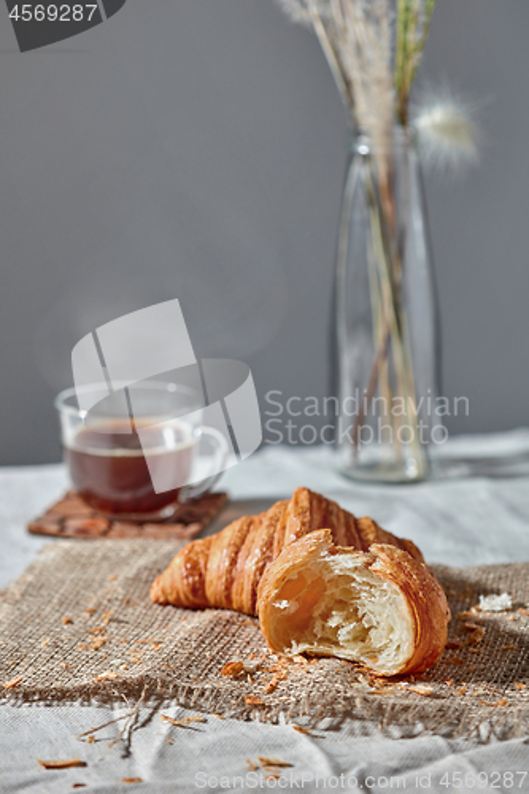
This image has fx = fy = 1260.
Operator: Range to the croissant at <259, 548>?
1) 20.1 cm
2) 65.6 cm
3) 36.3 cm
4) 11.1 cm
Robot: 2
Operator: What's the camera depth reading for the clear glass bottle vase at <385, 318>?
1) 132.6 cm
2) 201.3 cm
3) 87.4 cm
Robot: 3
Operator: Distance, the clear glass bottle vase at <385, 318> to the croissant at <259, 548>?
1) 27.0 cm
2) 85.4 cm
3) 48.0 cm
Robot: 1
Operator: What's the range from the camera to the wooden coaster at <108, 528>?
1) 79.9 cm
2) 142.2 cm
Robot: 1
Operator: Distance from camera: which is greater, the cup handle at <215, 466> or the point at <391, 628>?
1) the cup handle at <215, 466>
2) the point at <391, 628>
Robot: 1
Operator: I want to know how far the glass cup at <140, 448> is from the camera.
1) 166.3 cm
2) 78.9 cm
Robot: 2
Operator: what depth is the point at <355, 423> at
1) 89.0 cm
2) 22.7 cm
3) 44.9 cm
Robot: 1
